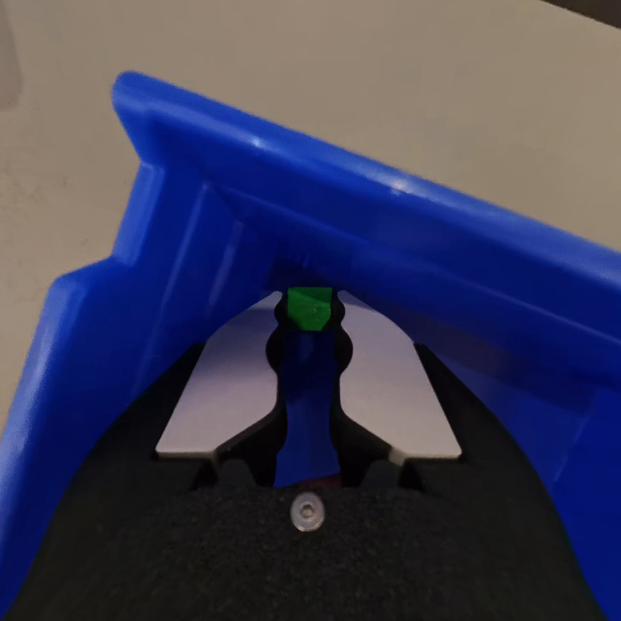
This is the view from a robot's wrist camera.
Question: what depth is the surface at (617, 96) at
Answer: 137 millimeters.

Question: What's the range from the camera to the surface at (357, 51)?
Answer: 140 millimeters.

Question: Is distance camera to the surface at (568, 440) smaller than 88 millimeters? Return a boolean.
Answer: False

Question: Estimate how far from the lens the surface at (561, 68) is.
Answer: 137 millimeters.

